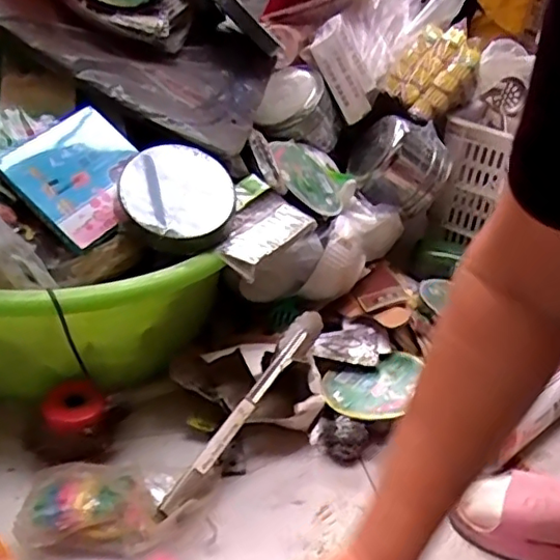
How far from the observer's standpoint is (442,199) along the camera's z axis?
1.026 metres

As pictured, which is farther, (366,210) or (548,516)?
(366,210)

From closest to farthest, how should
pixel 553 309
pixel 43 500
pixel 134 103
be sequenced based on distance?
pixel 553 309, pixel 43 500, pixel 134 103

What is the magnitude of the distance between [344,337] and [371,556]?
1.462 feet

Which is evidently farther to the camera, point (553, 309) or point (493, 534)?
point (493, 534)

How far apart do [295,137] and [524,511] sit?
60.3 cm

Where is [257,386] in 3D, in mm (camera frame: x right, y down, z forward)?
(-24, 116, 677)

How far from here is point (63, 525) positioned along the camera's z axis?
0.567 m

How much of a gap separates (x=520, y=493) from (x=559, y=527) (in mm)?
44

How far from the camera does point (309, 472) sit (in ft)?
2.263

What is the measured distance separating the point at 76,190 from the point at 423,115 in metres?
0.550

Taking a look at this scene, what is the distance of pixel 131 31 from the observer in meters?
0.758

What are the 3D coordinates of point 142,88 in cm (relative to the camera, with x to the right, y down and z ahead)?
(-16.9, -23.5, 74.4)

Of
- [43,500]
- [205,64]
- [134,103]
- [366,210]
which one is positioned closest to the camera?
[43,500]

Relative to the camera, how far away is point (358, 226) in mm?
848

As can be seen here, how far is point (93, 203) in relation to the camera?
2.217ft

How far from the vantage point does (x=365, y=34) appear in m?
0.981

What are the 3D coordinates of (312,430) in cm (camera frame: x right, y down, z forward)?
(3.9, 17.7, 72.8)

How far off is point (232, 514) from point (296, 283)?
0.351m

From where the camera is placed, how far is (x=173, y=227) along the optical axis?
660 millimetres

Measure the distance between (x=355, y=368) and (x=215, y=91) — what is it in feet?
1.339

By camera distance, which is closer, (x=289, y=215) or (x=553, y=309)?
(x=553, y=309)

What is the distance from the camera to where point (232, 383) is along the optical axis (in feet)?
2.453
